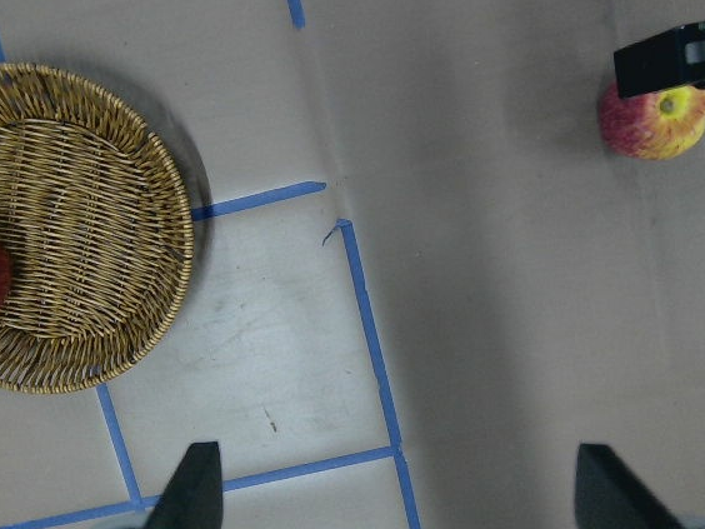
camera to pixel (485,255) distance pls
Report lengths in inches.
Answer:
Roughly 18.9 in.
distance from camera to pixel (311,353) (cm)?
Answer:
Its depth is about 49.5 cm.
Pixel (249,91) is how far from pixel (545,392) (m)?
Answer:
Roughly 0.350 m.
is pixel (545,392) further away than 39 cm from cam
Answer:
yep
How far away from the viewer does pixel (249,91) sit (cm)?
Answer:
Approximately 45.2 cm.
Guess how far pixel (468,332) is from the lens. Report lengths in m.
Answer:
I'd say 0.492 m.
